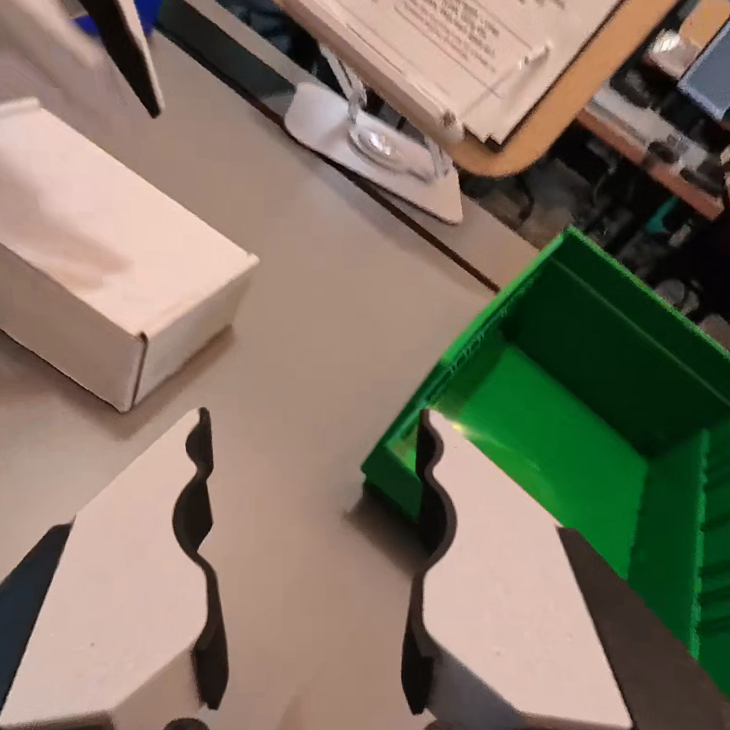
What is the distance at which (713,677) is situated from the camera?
0.806ft

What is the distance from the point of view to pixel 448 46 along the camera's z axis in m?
0.50

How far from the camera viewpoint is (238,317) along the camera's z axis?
1.148 ft

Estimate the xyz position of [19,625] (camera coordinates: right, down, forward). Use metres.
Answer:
(-0.049, 0.037, 0.061)

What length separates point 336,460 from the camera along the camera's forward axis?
305 millimetres

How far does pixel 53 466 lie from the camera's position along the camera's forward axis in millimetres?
217

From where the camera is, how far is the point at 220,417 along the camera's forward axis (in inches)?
11.18

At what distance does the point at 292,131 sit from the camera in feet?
1.91

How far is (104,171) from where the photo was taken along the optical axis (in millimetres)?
294

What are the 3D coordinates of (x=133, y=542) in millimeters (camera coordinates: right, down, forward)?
(-40, 31, 78)

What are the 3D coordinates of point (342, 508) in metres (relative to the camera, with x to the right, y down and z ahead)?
(-0.016, 0.085, 0.282)

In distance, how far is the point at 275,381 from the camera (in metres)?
0.33
